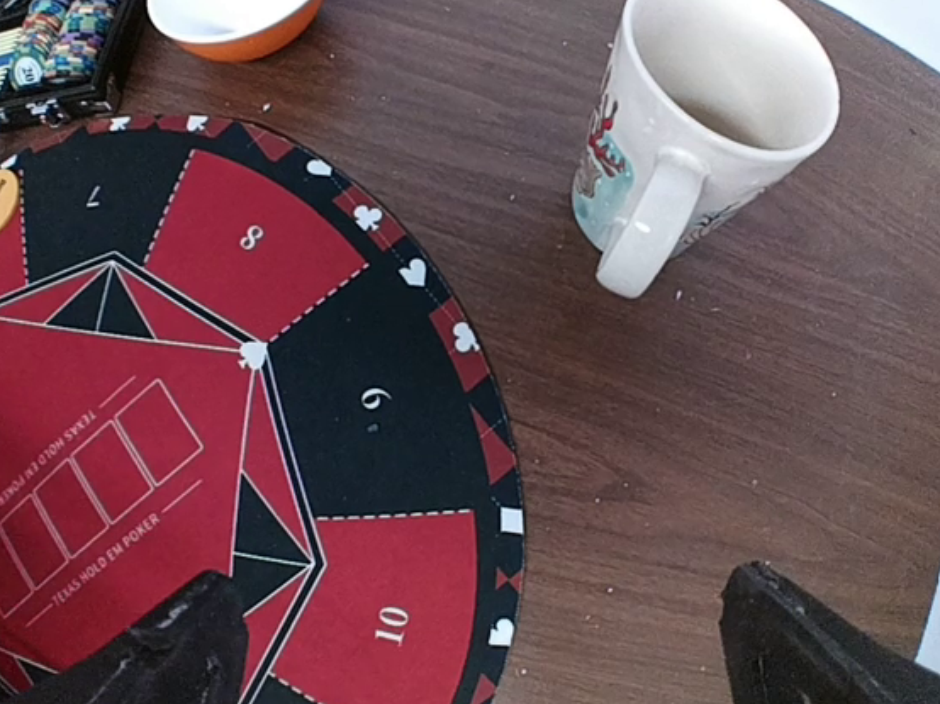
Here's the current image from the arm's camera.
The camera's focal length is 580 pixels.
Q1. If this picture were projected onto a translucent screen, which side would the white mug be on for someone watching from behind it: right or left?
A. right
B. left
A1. B

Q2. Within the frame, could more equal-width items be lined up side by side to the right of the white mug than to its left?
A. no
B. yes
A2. A

